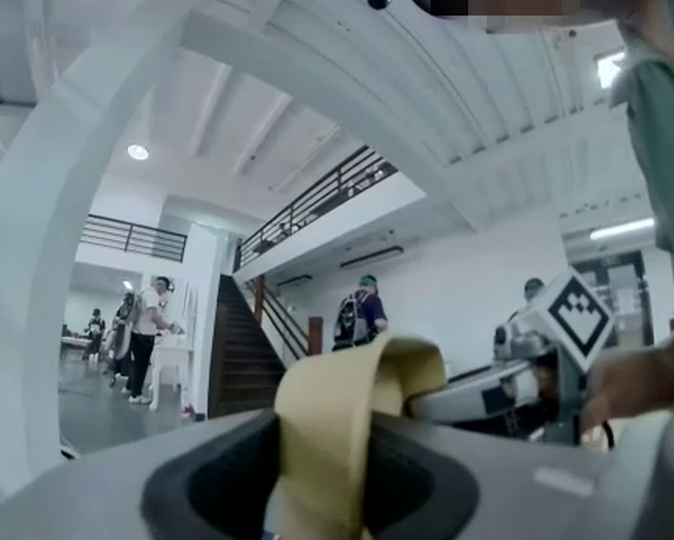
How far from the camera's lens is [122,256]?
4.286 m

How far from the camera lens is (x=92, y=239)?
12.681ft

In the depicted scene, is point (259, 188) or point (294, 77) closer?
point (294, 77)

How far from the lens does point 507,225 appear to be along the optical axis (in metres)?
2.983

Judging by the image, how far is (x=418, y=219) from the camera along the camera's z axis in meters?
3.415

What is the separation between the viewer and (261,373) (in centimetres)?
310.2

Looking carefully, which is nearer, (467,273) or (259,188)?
(467,273)

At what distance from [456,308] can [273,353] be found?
2.976 metres

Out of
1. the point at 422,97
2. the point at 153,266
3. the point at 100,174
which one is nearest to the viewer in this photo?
the point at 100,174

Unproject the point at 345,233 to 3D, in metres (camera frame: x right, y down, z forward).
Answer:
(0.123, -0.506, 3.272)

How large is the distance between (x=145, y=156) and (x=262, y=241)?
3588 millimetres

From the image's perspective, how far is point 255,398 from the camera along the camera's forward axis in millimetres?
2565

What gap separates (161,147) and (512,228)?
316.37 inches

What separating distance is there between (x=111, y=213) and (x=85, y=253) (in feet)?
4.026

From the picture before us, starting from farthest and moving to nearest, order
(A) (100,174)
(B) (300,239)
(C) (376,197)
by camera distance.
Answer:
(B) (300,239) → (C) (376,197) → (A) (100,174)

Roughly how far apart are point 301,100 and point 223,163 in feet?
20.282

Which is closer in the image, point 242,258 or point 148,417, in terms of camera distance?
point 148,417

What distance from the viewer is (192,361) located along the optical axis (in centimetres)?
227.0

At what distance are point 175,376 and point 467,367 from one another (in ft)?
14.254

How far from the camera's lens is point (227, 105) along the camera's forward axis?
459.9 centimetres

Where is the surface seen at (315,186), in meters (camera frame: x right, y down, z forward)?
(-0.367, -1.566, 4.331)

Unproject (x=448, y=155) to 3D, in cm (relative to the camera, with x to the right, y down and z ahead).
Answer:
(109.9, -112.4, 216.8)

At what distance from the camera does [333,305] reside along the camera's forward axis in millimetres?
4808
